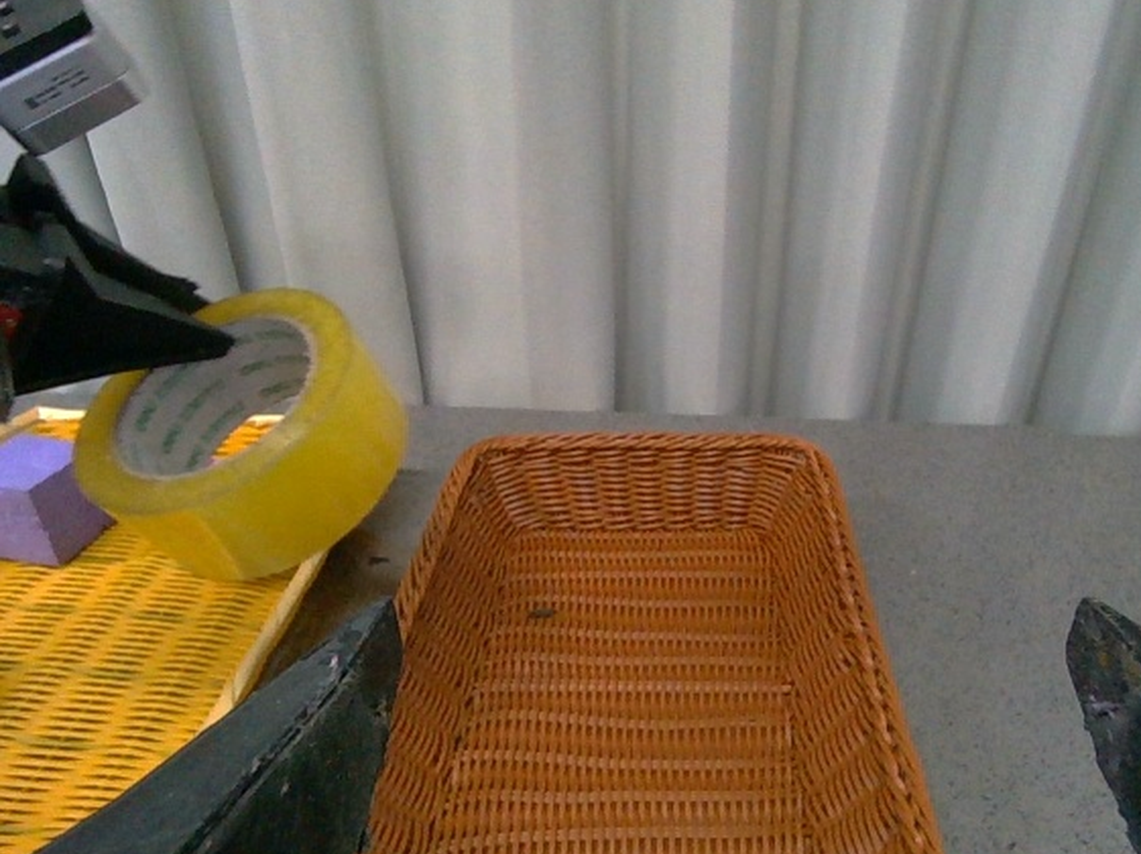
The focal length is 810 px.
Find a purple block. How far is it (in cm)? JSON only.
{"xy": [51, 523], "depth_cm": 50.9}
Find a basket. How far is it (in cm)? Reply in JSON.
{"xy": [647, 720], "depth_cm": 41.4}
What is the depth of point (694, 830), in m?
0.36
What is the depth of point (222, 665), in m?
0.45
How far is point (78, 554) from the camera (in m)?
0.54
